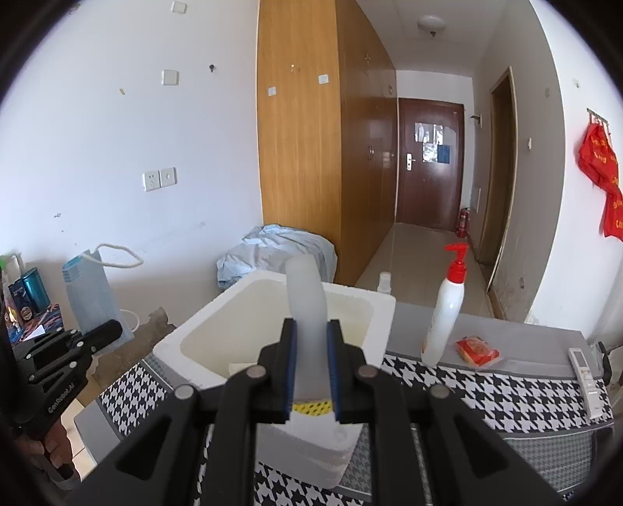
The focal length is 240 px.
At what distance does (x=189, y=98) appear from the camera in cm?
88.1

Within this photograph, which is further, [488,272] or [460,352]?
[488,272]

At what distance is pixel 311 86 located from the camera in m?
1.120

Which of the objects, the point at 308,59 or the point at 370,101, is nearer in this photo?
the point at 308,59

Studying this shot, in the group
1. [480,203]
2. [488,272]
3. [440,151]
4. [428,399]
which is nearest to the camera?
[428,399]

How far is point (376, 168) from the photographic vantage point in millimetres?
2050

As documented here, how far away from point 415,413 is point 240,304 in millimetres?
221

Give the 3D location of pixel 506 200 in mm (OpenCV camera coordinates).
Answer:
(1923, -639, 1711)

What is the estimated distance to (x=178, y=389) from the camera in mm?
63

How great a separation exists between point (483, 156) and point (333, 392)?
10.723 ft

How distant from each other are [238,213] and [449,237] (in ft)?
9.688

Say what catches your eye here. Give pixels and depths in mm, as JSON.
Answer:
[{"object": "foam box", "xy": [249, 338], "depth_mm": 269}]

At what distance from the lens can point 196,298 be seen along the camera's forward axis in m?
1.255

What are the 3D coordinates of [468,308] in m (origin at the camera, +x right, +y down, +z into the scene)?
(1.264, 0.351, 1.616)

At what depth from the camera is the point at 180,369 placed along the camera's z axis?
0.494 feet

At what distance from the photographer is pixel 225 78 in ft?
3.331

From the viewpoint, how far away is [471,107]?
2.334 metres

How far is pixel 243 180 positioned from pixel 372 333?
4.748 ft
